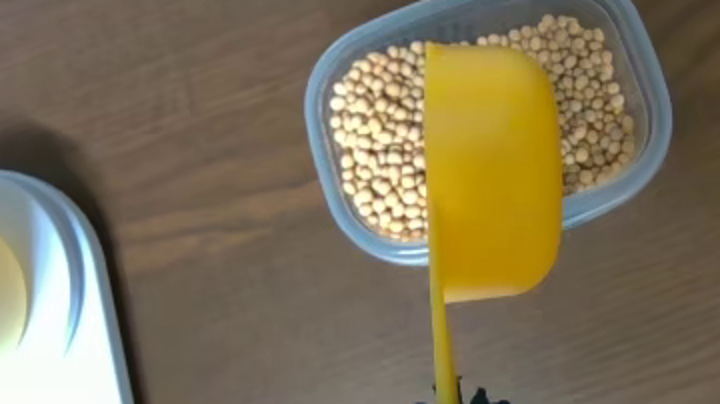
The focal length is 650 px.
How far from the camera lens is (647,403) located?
313mm

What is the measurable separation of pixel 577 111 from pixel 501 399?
153 millimetres

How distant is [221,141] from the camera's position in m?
0.402

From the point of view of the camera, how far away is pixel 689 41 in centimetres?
34.3

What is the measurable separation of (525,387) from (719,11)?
0.233m

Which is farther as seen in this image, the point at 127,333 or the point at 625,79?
the point at 127,333

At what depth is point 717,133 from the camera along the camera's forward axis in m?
0.329

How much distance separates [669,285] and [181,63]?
1.030 feet

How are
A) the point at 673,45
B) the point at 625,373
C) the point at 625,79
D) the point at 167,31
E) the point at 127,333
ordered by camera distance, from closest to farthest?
1. the point at 625,79
2. the point at 625,373
3. the point at 673,45
4. the point at 127,333
5. the point at 167,31

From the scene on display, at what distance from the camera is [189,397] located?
14.80 inches

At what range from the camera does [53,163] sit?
42.7cm

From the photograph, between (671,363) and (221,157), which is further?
(221,157)

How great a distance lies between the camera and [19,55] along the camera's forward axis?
0.449 metres

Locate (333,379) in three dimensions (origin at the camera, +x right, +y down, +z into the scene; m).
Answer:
(-0.014, 0.097, 0.357)

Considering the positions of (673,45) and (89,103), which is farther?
(89,103)

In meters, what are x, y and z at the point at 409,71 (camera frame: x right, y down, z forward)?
(0.025, -0.063, 0.315)

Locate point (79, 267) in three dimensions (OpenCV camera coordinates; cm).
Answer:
(-15.2, 3.6, 37.5)

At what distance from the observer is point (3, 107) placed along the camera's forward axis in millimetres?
445

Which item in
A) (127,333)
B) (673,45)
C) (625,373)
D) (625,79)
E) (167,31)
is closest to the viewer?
(625,79)

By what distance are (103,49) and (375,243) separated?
24.7cm

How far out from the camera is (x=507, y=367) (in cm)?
33.4

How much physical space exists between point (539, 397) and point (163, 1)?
33.0 centimetres

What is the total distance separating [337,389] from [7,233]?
0.196m
